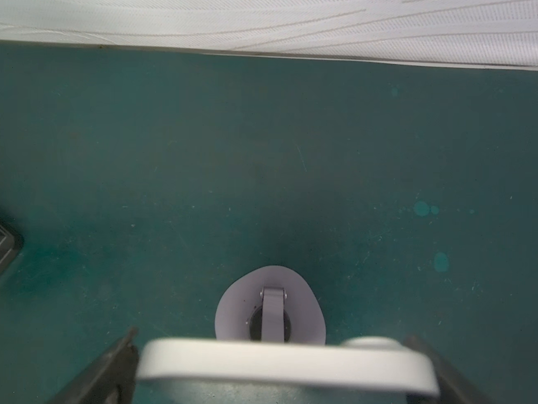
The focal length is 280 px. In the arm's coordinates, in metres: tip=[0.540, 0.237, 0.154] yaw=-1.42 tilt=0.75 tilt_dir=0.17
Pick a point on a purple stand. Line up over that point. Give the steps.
Purple stand: at (269, 297)
Going straight down, the gripper lands at: (265, 351)
Gap right in the picture ≈ 0.001 m
Gap up in the picture ≈ 0.009 m
Picture right, in the arm's axes = (cos(yaw), sin(yaw)) = (cos(-1.42), sin(-1.42)) = (0.150, -0.989)
Picture up, in the arm's axes = (-sin(yaw), cos(yaw)) = (0.989, 0.150)
Move = gap right × picture right + gap up × picture up = 0.001 × (0.150, -0.989) + 0.009 × (0.989, 0.150) = (0.009, 0.000) m
Goal = tip + move = (0.540, 0.237) + (0.009, 0.000) = (0.549, 0.237) m
Distance to move = √(0.009² + 0.000²) = 0.009 m
Lined up before moving (within 0.02 m)? 0.009 < 0.02, so yes
